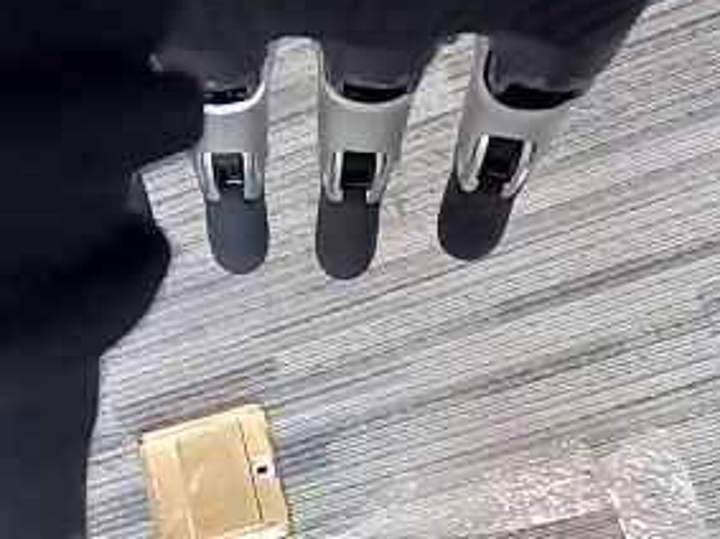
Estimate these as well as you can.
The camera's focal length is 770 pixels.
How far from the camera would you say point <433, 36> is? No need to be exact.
8cm

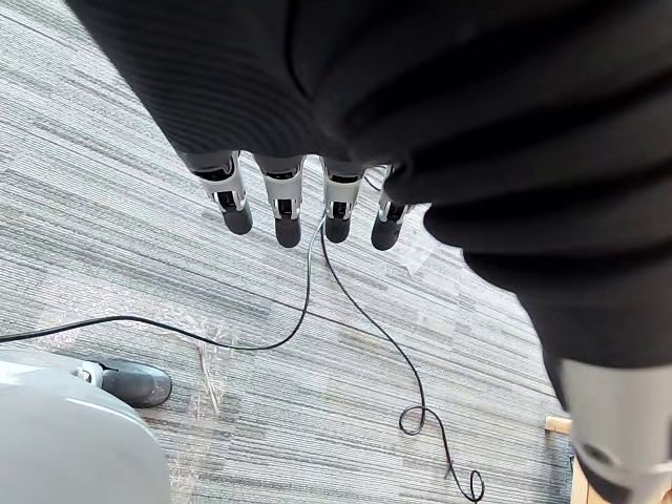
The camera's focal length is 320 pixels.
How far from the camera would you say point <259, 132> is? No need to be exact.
8cm

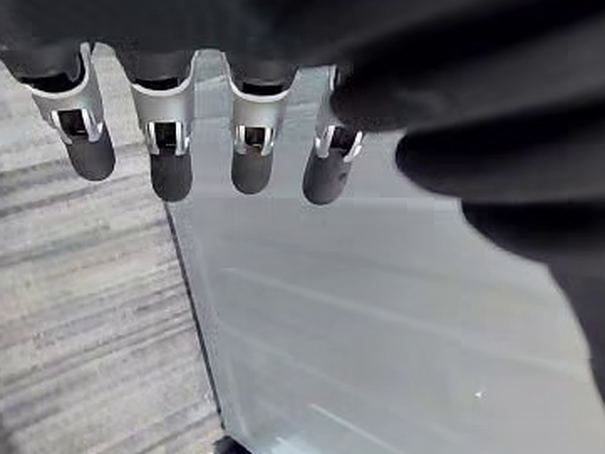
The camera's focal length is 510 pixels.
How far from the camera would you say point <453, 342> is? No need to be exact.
41cm

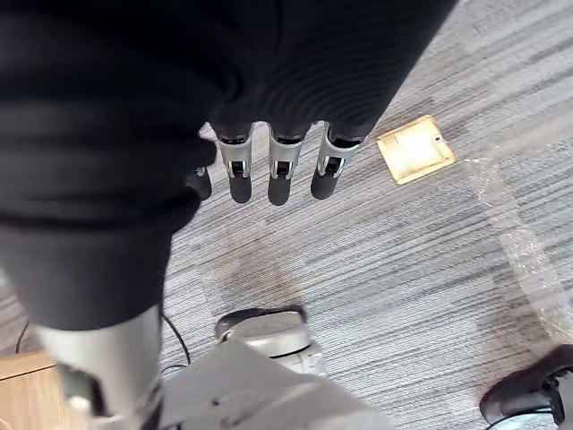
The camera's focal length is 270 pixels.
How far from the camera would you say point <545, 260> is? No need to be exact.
43cm

